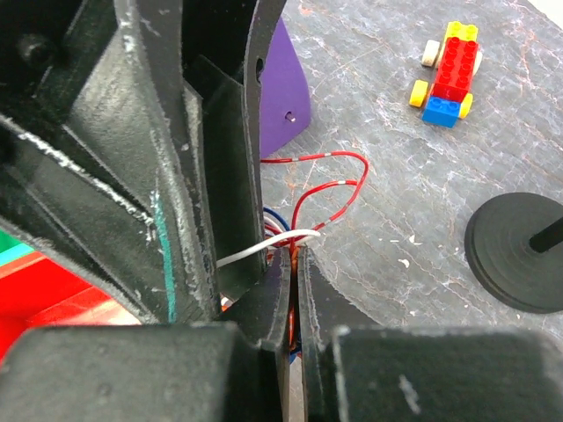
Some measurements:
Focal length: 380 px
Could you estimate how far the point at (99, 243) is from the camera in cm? Approx. 9.9 centimetres.
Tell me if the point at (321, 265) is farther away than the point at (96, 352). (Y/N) Y.
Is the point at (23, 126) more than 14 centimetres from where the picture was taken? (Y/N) N.
